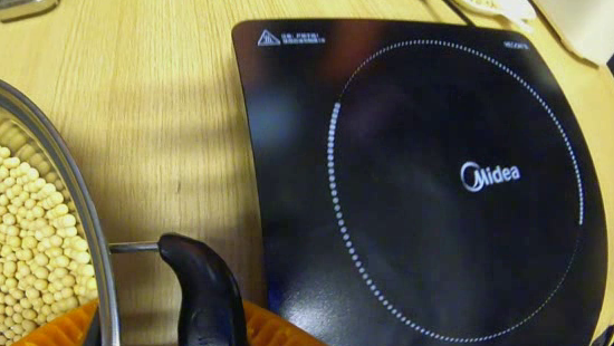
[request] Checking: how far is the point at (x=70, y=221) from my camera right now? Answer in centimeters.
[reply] 14.3 centimeters
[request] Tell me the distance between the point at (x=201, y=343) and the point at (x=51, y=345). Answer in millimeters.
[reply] 48 millimeters
